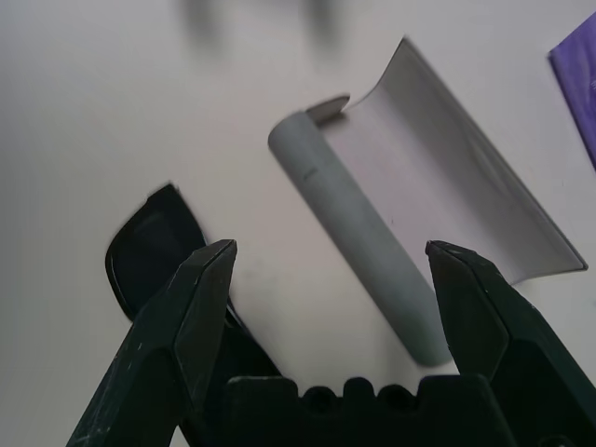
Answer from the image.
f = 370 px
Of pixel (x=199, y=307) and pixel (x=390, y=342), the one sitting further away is pixel (x=390, y=342).
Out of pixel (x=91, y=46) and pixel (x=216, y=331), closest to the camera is pixel (x=216, y=331).
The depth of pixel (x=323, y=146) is 198 millimetres.
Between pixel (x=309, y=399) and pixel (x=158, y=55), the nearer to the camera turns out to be pixel (x=309, y=399).
